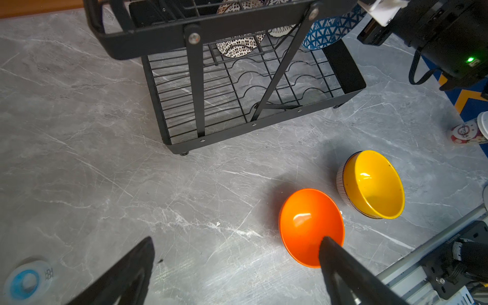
If you want to line up with the orange bowl at (310, 217), is it a left or a right move?
Answer:
Pretty sure it's right.
How much approach distance remains between the fingertips and the rack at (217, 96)?
Answer:
That'd be 0.316 m.
How far do the fingertips need to slide left or right to match up with the patterned bowl at (329, 30)?
Answer:
Around 0.171 m right.
How far laterally do the gripper fingers have to travel to be aligned with the rack?
Answer:
Maybe 0.046 m left.
how far is the yellow bowl at (373, 185) in front of gripper along the direction its pointing
Answer:
About 0.205 m.
